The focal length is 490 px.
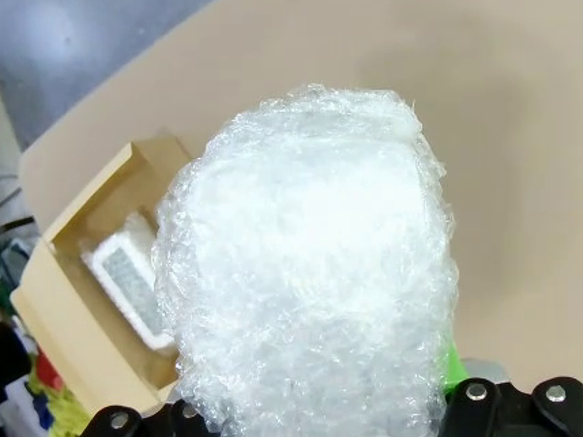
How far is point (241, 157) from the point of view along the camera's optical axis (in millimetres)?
100

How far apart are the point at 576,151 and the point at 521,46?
0.402 feet

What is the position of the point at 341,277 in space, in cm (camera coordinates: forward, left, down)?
(9.4, -0.9, 1.1)

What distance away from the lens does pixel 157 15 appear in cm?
149.6

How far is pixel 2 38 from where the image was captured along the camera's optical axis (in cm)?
169.3

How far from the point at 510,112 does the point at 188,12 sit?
4.174ft

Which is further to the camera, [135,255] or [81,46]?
[81,46]

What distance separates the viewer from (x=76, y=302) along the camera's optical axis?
552mm

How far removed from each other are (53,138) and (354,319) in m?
0.630

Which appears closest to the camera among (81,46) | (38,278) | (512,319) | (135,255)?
(512,319)

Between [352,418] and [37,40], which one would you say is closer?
[352,418]

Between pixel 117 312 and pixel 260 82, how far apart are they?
0.325 m

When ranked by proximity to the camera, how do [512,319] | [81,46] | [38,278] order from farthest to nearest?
[81,46], [38,278], [512,319]

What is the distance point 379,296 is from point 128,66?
550mm

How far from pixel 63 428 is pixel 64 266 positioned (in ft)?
4.677

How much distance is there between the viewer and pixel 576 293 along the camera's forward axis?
1.558 feet

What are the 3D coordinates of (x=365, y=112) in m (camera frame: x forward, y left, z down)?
(0.113, -0.017, -0.025)

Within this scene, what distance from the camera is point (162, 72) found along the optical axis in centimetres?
54.9

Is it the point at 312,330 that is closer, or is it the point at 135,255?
the point at 312,330

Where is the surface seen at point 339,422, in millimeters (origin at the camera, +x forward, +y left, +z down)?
(98, -10, 43)

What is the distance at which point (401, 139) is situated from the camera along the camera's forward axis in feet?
0.347

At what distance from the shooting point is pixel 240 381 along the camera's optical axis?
9.8 centimetres

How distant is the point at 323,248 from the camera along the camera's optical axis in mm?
93
